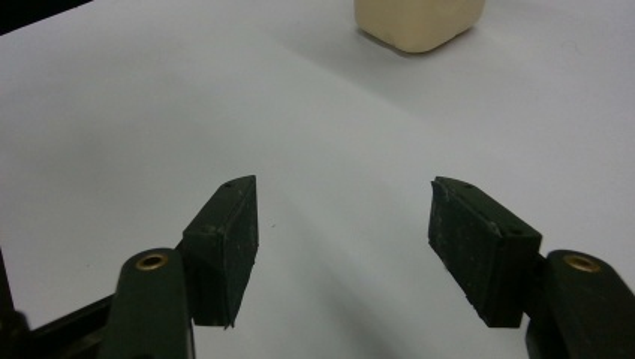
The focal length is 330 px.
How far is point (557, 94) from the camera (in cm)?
20.4
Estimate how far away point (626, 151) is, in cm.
17.1
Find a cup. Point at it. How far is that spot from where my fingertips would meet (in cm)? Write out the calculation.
Where the fingertips would meet: at (342, 198), depth ≈ 11.2 cm
Cup: at (418, 23), depth ≈ 22.0 cm
Ahead = object depth - fingertip depth = 22.0 - 11.2 = 10.8 cm
Right of the fingertips ≈ 6.0 cm
Down from the fingertips ≈ -11.3 cm
Distance = √(ahead² + right² + down²) = √(10.8² + 6.0² + (-11.3)²) = 16.7 cm
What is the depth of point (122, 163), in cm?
21.5
